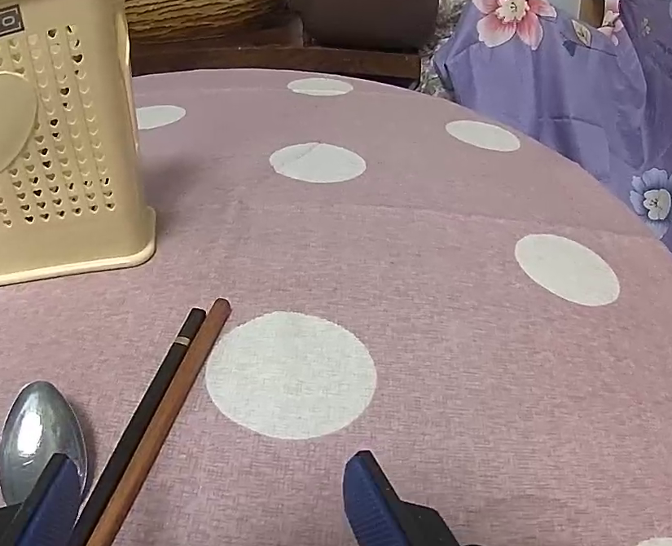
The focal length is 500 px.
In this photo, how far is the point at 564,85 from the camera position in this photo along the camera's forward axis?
0.661 metres

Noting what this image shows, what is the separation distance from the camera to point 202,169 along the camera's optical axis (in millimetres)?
351

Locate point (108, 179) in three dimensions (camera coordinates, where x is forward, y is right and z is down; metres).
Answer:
(0.226, -0.109, -0.049)

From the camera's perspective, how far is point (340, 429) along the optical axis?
18.3 centimetres

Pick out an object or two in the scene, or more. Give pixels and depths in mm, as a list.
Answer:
- cream perforated holder [15, 148]: 195 mm

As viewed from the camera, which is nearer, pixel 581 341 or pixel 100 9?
pixel 100 9

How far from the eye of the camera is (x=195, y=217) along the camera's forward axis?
0.970 ft

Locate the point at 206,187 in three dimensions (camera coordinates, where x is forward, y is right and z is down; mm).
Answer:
(327, -85, -58)

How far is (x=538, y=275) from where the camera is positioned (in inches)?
10.79

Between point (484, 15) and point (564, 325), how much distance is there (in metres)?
0.626

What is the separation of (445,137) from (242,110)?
0.189 meters

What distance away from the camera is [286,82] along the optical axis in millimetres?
532

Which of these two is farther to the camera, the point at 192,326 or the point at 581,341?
the point at 581,341

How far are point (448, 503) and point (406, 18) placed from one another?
26.68 inches

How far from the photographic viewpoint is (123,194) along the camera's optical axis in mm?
232

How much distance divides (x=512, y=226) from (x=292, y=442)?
0.701ft

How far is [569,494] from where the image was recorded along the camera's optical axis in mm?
165

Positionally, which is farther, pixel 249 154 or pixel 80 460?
pixel 249 154
